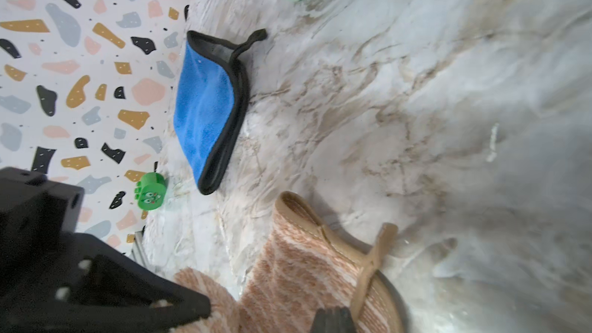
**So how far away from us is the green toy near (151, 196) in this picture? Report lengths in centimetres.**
It's about 46.3 centimetres away.

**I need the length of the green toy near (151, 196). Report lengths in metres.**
Maybe 0.073 metres.

